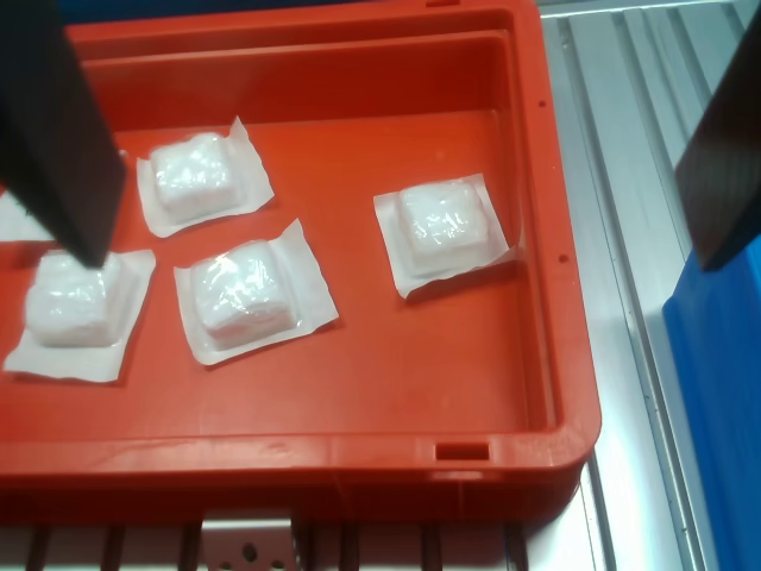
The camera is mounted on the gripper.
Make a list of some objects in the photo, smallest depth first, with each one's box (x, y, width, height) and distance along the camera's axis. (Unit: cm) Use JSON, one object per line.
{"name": "blue plastic bin", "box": [663, 239, 98, 332], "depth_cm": 33.0}
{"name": "red plastic bin", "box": [0, 0, 600, 522], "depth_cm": 38.8}
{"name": "white square package", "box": [175, 220, 163, 145], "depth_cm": 40.3}
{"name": "white square package", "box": [4, 250, 152, 133], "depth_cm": 41.2}
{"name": "white square package", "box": [373, 174, 136, 123], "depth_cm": 42.0}
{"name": "white square package", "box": [0, 189, 54, 54], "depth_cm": 44.8}
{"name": "white square package", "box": [137, 118, 136, 120], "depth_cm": 45.7}

